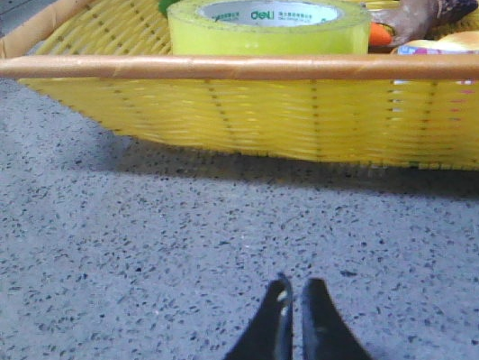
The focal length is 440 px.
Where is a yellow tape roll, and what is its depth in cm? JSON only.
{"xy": [309, 28], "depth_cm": 21.1}
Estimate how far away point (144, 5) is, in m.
0.334
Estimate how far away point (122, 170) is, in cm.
23.9
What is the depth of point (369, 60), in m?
0.160
